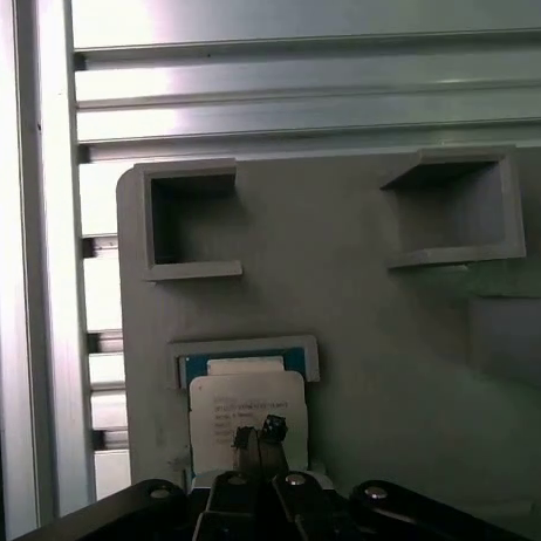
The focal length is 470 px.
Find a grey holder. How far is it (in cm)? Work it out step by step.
Pixel: (457, 200)
Edge pixels: (396, 210), (519, 201)
Apparent span = √((519 − 396)² + (210 − 201)²) = 123 px
True span ≈ 4.7 cm
Distance from the camera = focal length × true span / apparent span = 470 × 4.7 / 123 = 18.0 cm
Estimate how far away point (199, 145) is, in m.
0.199
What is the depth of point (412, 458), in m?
0.187
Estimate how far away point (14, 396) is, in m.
0.191
